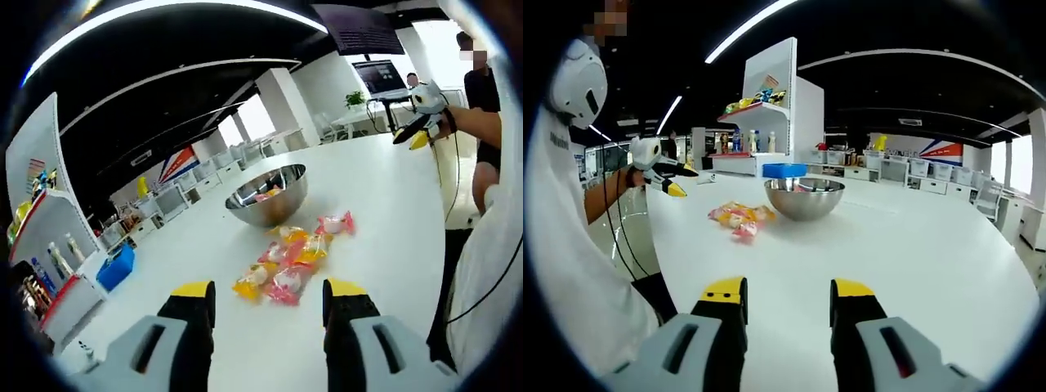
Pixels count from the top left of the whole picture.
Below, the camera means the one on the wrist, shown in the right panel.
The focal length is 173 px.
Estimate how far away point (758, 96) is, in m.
1.12
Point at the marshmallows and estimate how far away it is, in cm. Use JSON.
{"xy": [740, 219], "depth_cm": 37.2}
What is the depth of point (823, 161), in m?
2.93
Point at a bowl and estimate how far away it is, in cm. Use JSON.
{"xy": [805, 196], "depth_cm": 33.8}
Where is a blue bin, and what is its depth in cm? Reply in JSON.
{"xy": [782, 170], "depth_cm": 107.9}
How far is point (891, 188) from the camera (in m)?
0.91
